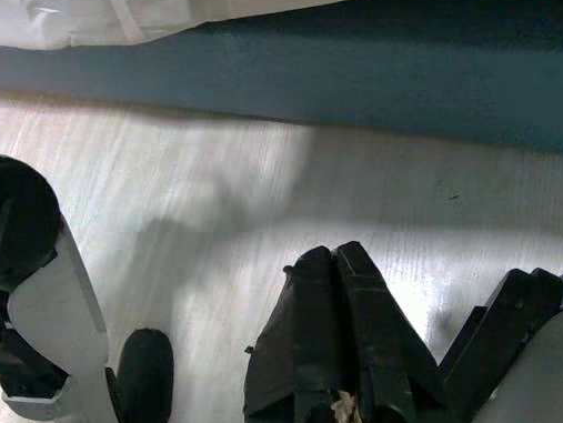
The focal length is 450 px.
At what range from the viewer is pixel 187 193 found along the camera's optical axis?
24.44 inches

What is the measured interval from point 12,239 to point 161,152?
357 mm

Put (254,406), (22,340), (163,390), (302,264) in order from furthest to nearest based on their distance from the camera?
(163,390) > (22,340) > (302,264) > (254,406)

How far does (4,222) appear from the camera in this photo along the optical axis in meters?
0.301

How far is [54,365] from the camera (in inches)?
13.71

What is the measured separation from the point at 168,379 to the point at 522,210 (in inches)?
18.48

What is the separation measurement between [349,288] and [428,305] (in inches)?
18.65

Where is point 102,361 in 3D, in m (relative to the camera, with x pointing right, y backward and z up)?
(-0.161, -0.407, -0.135)

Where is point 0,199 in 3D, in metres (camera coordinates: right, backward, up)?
(-0.188, -0.302, 0.008)

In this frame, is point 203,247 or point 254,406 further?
point 203,247

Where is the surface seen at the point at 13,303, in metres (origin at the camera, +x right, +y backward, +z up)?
(-0.184, -0.311, -0.063)

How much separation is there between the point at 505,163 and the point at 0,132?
0.763 meters

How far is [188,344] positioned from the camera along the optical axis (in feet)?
1.886

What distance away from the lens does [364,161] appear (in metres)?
0.571

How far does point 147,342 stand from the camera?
0.572 metres

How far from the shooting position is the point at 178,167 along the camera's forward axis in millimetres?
634

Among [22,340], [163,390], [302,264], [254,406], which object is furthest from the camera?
[163,390]

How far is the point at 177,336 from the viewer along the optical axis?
1.910ft

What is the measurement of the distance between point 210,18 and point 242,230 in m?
0.308

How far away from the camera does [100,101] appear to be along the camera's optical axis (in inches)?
27.16

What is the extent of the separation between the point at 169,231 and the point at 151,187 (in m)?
0.073

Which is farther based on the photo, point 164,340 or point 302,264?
point 164,340
